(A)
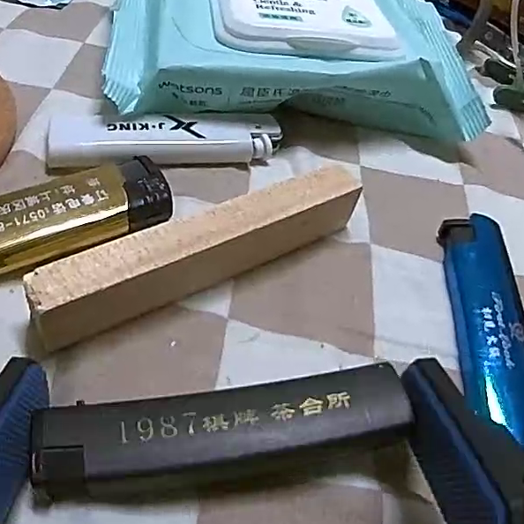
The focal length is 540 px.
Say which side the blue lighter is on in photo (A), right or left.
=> right
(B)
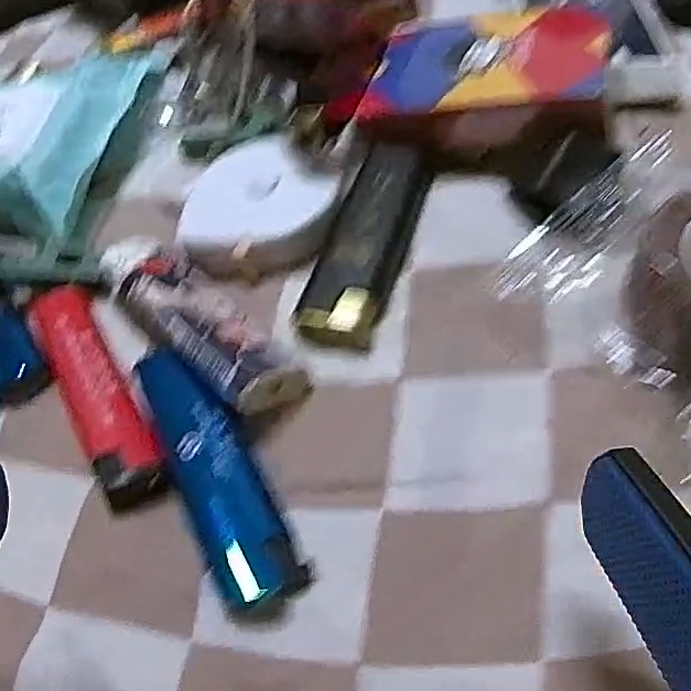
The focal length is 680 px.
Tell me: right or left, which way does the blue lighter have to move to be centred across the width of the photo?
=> right
